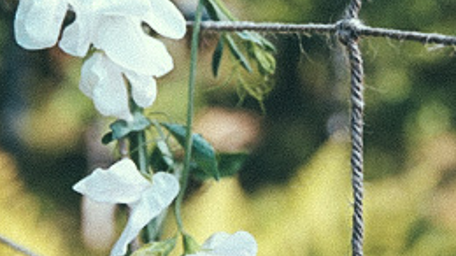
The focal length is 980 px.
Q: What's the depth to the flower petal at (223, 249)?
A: 0.387 metres
